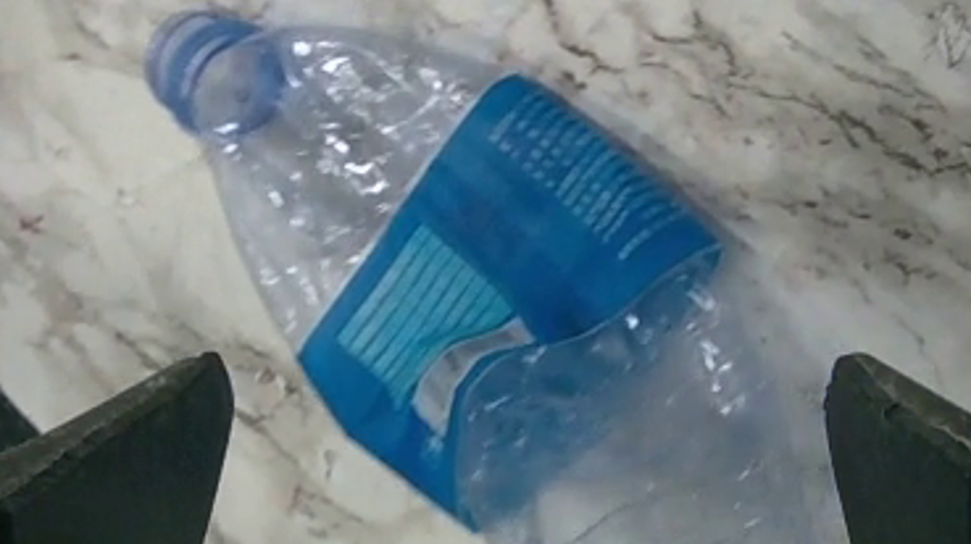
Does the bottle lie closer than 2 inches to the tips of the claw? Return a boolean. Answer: false
